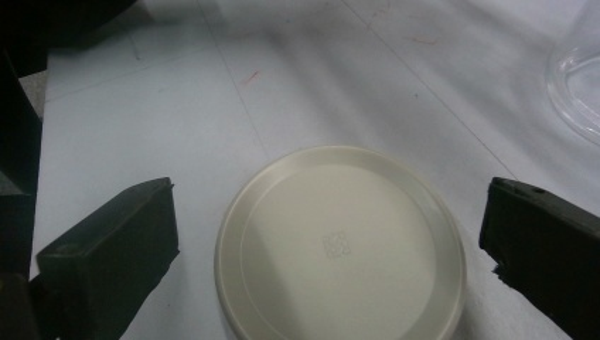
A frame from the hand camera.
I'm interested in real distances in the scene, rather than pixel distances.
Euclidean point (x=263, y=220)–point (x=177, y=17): 18.0 cm
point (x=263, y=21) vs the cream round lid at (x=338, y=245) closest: the cream round lid at (x=338, y=245)
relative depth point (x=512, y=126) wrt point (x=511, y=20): -4.3 cm
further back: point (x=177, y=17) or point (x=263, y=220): point (x=177, y=17)
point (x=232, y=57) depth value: 18.7 cm
